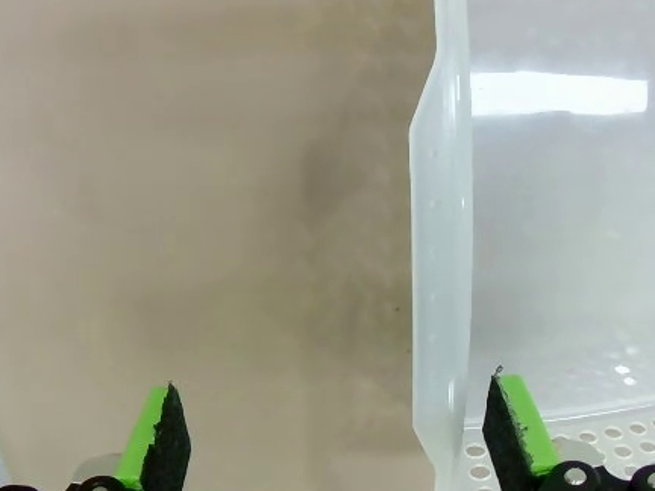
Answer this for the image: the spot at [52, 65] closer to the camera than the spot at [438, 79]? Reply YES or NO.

NO

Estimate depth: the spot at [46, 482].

24.1 centimetres or so.

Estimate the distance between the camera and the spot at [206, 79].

About 17.5 centimetres from the camera.

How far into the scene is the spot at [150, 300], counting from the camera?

20.3 centimetres, roughly.

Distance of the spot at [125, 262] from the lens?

Approximately 19.9 centimetres.

